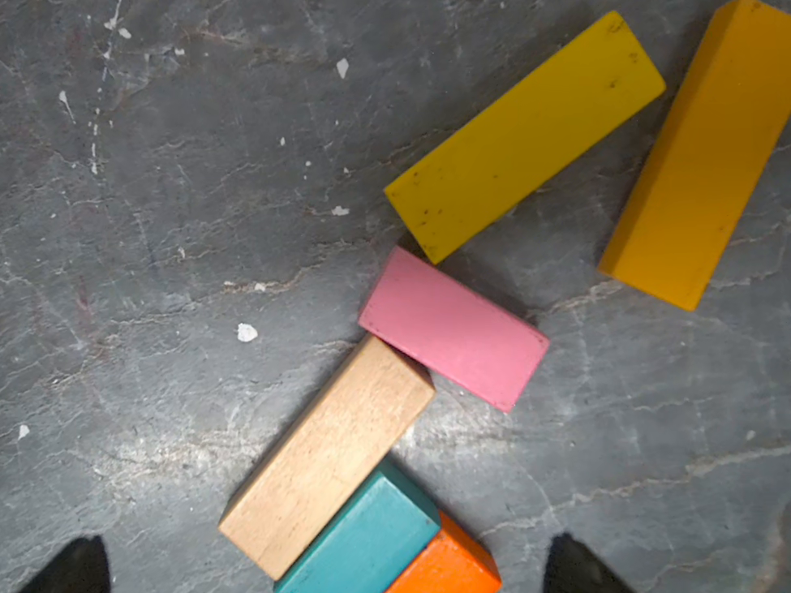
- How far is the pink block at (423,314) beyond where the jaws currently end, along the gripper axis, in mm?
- 97 mm.
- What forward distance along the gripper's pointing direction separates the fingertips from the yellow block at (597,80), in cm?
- 12 cm.
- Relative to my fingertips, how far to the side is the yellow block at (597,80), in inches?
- 3 in to the right.
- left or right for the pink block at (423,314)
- Right.
